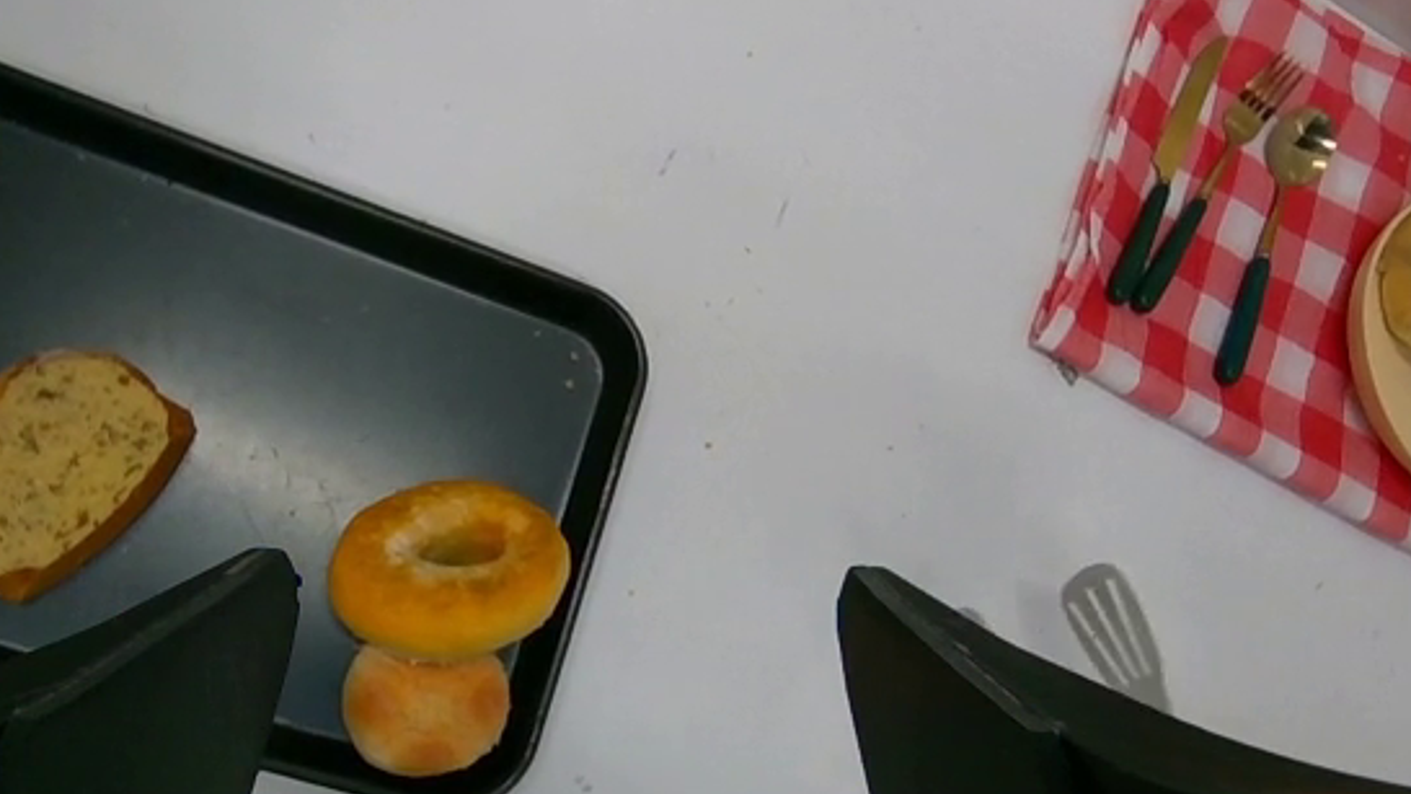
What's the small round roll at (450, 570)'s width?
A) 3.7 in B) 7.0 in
A
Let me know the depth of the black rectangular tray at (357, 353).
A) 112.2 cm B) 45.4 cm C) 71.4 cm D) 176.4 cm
B
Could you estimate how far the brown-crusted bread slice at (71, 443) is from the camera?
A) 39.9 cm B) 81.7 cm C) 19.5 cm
A
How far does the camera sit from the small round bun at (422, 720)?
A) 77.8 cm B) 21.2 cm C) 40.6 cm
C
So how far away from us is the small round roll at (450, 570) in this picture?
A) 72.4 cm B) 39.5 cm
B
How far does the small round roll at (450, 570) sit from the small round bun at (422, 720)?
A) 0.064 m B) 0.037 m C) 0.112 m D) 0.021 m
A
